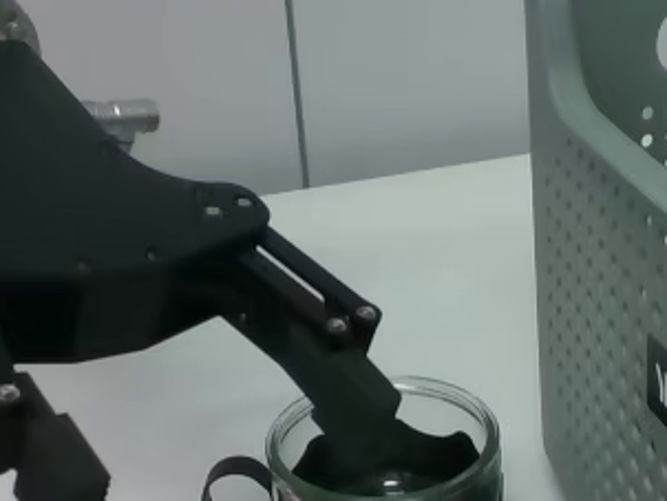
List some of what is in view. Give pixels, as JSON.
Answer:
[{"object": "teacup", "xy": [376, 484]}]

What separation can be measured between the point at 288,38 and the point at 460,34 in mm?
100

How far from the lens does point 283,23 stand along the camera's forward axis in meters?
0.74

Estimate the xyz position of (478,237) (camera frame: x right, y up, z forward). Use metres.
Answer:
(0.074, 0.007, 0.678)

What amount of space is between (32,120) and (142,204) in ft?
0.12

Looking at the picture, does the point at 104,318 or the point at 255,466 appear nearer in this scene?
the point at 104,318

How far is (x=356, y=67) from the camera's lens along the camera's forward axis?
29.90 inches

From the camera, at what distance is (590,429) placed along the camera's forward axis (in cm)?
40.7

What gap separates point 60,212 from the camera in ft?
1.02

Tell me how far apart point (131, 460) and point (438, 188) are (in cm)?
28.6

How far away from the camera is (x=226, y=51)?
0.74 metres

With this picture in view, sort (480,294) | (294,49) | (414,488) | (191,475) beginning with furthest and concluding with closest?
(294,49) → (480,294) → (191,475) → (414,488)

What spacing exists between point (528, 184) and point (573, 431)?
12.83 inches

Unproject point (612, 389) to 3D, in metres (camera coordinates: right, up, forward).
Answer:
(0.080, -0.040, 0.380)

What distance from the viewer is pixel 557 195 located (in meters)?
0.40

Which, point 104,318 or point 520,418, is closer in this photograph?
point 104,318

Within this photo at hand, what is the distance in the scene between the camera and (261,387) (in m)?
0.56

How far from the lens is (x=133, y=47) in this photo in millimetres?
725
